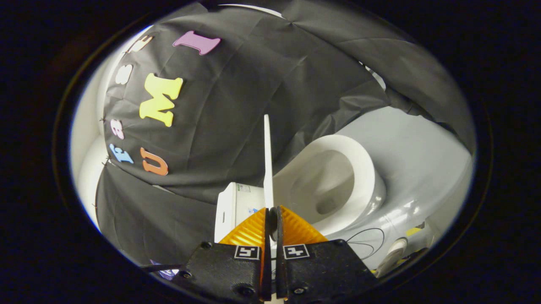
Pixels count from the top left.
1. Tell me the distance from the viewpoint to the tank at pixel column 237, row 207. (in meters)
Approx. 0.520 m.
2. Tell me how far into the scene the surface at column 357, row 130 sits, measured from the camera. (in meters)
Approx. 0.830 m.
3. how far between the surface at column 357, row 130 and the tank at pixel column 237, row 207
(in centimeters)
Approx. 93.3 cm.
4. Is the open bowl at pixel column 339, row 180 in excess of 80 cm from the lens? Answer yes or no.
No.
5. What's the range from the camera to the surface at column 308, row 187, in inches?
Approx. 23.4 in.
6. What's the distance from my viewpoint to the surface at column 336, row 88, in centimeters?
Approx. 76.4 cm.
